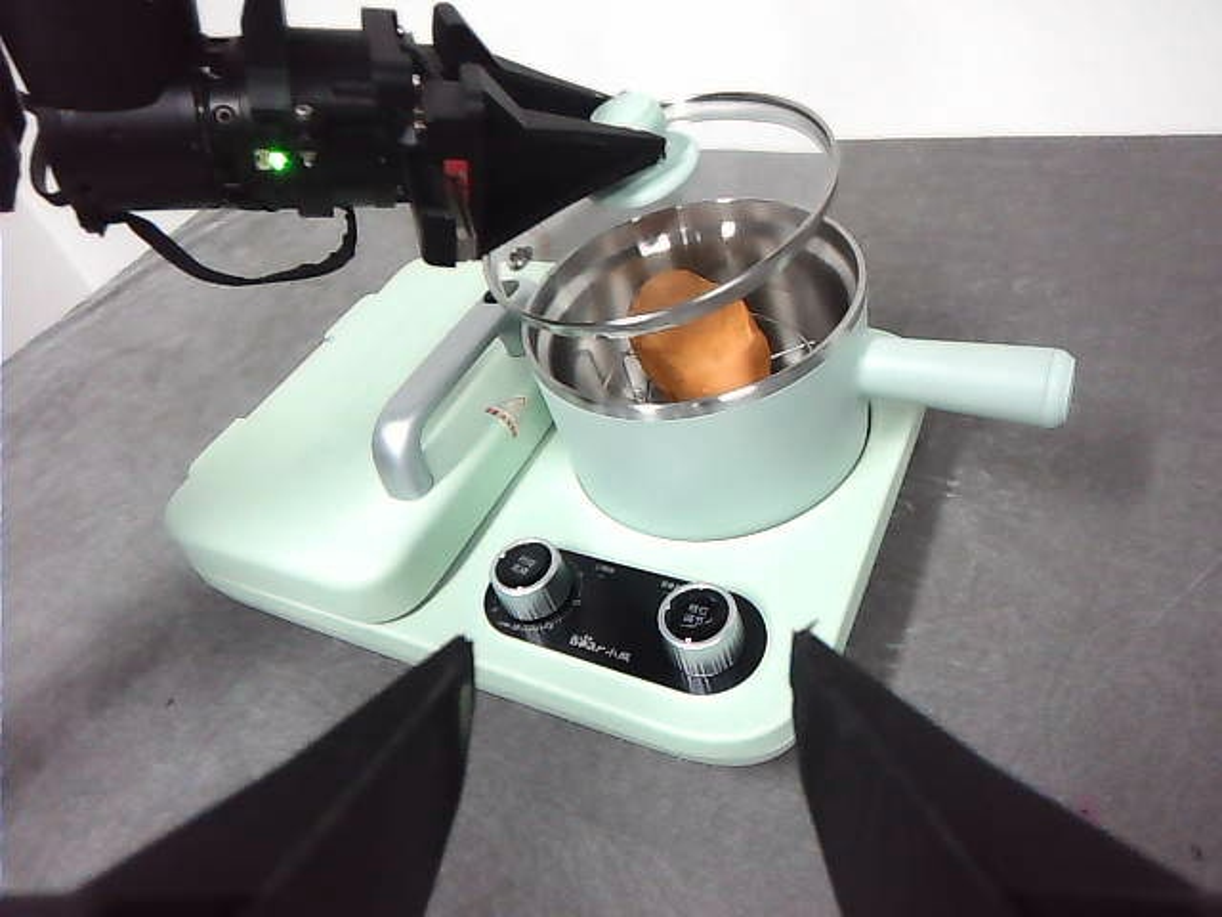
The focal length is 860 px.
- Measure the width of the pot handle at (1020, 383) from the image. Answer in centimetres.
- Just about 2.9 cm.
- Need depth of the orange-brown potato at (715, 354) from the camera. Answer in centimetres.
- 37.2 cm.
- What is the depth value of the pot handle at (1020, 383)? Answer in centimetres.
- 33.7 cm or so.
